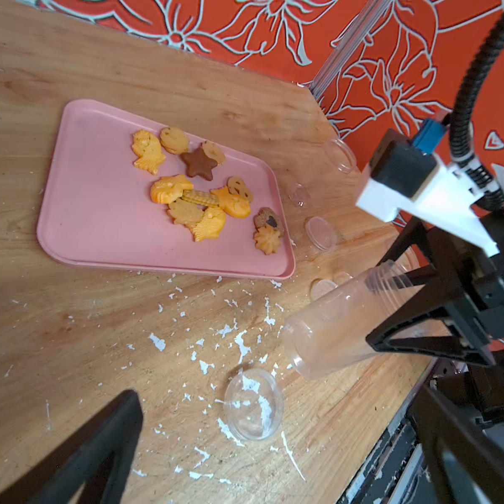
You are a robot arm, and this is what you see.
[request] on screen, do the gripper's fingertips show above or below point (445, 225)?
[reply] below
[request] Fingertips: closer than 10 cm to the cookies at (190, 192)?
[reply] no
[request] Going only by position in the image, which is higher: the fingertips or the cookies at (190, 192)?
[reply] the cookies at (190, 192)
